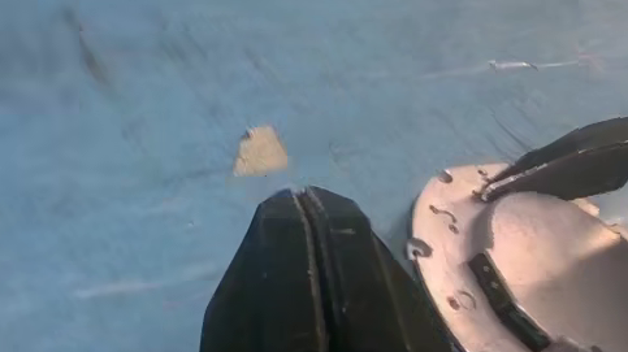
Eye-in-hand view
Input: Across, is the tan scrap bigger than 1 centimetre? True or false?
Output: true
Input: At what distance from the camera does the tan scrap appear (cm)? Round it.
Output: The depth is 22 centimetres.
